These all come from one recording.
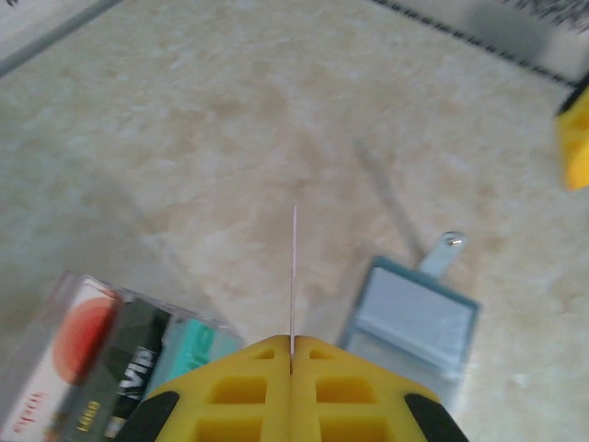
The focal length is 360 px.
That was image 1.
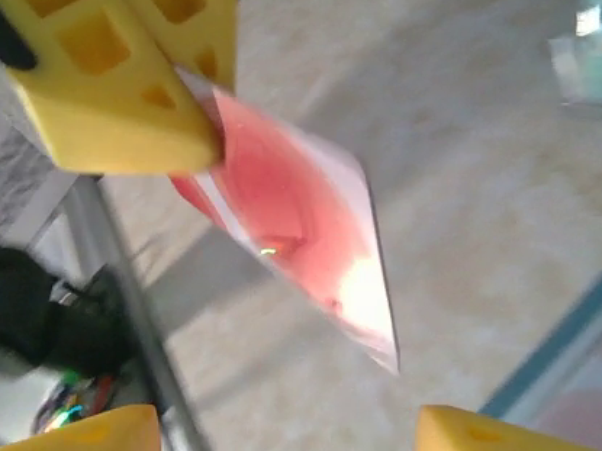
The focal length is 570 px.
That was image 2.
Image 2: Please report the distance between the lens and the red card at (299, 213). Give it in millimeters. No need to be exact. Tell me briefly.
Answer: Roughly 104 millimeters from the viewpoint.
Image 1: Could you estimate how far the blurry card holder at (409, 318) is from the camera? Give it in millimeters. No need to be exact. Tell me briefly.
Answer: 316 millimeters or so.
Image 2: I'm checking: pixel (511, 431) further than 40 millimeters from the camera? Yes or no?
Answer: Yes
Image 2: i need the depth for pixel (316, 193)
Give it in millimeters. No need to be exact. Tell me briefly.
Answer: Approximately 94 millimeters.
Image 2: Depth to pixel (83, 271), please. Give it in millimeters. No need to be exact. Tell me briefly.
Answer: Looks like 614 millimeters.
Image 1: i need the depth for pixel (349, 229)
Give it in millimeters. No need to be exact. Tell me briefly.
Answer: 361 millimeters or so.
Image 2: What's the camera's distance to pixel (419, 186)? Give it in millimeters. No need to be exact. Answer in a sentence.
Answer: It's 362 millimeters away.
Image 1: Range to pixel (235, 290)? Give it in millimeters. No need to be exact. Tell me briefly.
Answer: About 314 millimeters from the camera.
